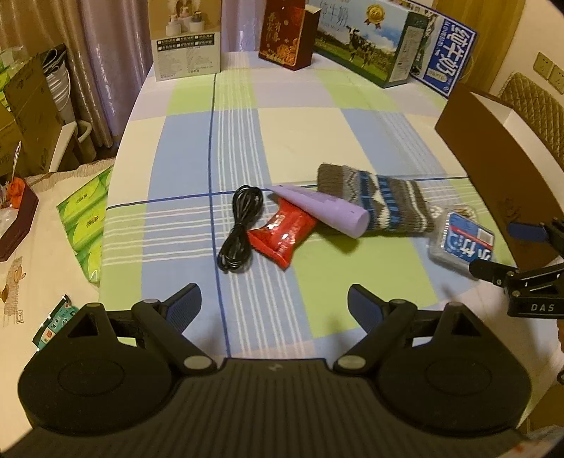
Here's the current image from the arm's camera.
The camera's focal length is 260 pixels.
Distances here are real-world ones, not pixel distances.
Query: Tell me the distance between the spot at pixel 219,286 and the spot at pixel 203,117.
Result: 26.2 cm.
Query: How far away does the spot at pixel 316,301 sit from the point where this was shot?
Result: 22.9 cm.
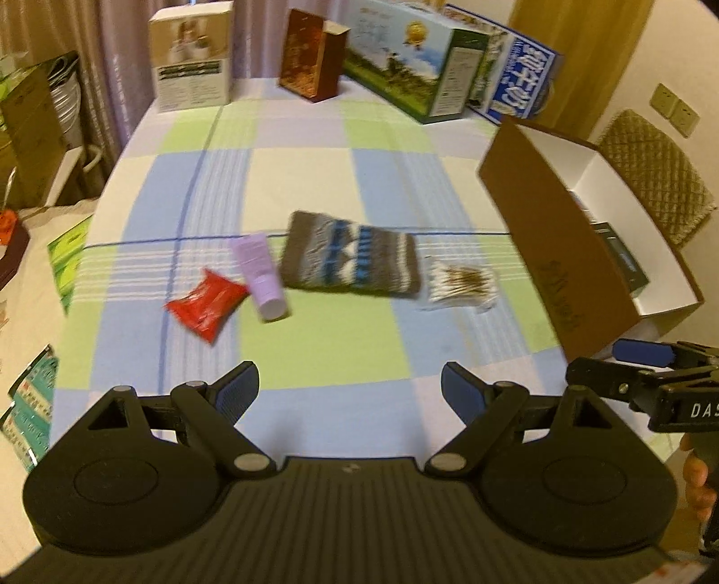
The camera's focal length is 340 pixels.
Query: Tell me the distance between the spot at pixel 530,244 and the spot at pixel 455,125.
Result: 33.6 cm.
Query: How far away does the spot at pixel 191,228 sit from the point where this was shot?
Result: 33.9 cm.
